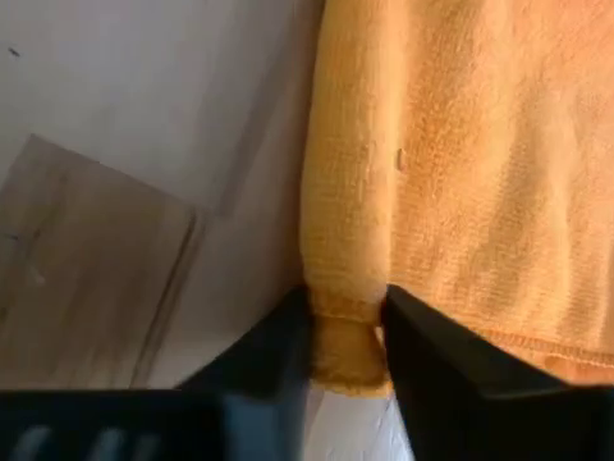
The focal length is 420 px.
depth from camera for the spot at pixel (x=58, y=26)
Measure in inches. About 3.3 in.
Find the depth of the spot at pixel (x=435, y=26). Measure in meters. About 0.116 m.
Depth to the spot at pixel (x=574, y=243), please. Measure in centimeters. About 15.1 cm.
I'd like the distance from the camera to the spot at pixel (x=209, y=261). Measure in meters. About 0.099 m.
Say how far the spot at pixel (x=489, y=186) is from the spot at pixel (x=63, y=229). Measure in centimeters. About 11.5 cm.
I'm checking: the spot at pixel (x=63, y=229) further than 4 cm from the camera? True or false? True.
